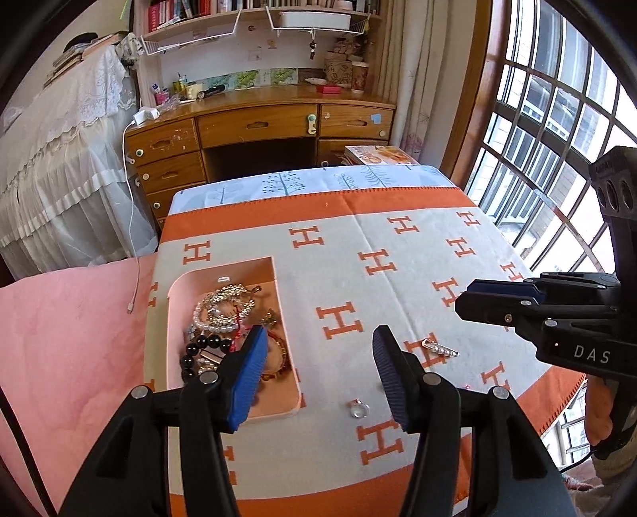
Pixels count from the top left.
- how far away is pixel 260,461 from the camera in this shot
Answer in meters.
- Looks like 0.183 m.
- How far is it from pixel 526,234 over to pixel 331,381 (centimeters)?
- Roughly 84.9 cm in a straight line.
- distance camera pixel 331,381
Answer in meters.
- I'd say 0.242 m.
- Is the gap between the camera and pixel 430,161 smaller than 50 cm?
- no
